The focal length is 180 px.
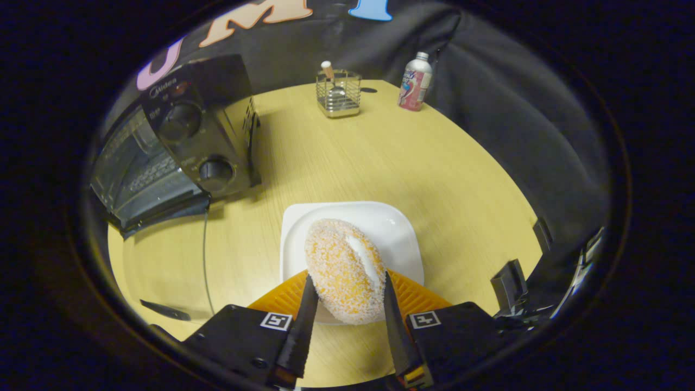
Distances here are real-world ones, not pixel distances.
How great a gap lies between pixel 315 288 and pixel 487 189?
0.997ft

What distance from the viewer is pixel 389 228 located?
18.8cm

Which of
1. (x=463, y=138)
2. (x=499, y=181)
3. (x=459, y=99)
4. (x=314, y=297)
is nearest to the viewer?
(x=314, y=297)

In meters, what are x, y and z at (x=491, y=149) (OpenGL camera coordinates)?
(0.552, 0.239, -0.509)

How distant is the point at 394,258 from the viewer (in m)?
0.172

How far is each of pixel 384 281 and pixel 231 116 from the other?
0.721 ft

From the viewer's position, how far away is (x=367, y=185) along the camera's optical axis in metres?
0.227

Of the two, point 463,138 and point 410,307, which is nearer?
point 410,307

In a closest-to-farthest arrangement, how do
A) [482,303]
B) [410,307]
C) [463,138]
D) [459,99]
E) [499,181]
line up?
1. [410,307]
2. [482,303]
3. [499,181]
4. [463,138]
5. [459,99]

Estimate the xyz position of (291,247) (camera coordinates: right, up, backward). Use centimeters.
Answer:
(-6.1, -5.2, -17.0)

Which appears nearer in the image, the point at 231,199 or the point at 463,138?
the point at 231,199

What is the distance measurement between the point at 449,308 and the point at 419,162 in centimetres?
24.2

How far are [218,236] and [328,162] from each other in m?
0.189

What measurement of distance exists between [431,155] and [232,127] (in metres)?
0.290

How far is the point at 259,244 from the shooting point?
0.174 meters

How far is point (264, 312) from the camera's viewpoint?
0.212 feet

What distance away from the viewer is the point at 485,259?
0.175 m

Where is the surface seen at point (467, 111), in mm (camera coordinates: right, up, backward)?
(470, 426, -514)

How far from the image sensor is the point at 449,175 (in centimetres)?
24.8

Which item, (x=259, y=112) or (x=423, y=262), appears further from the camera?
(x=259, y=112)

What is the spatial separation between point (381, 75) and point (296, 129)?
20.07 inches

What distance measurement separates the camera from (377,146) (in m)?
0.270

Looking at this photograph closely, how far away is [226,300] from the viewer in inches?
5.19
